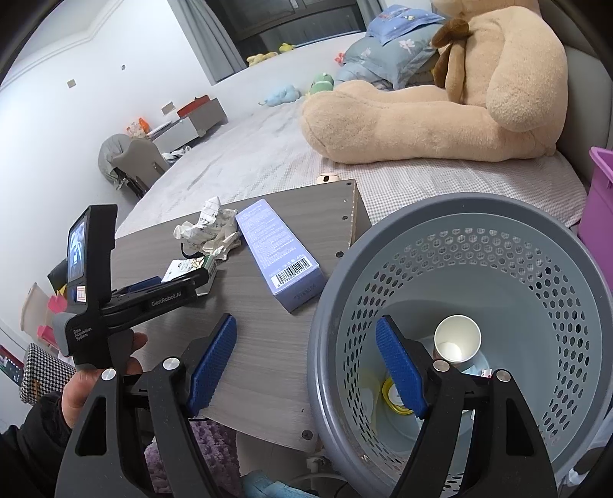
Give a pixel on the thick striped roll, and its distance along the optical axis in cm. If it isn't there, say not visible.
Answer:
not visible
Which is nearer to the camera, would you say: the grey perforated bin seen at column 498, row 237 or the surface at column 130, row 236? If it isn't there, say not visible.
Answer:
grey perforated bin seen at column 498, row 237
distance the surface at column 324, row 66 and the paper cup seen at column 458, row 339
Give it in cm. Roughly is fine. Leave out the unit. If it isn't there, say not visible.
Answer:
176
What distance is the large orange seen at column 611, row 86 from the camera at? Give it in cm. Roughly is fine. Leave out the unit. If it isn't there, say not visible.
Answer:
not visible
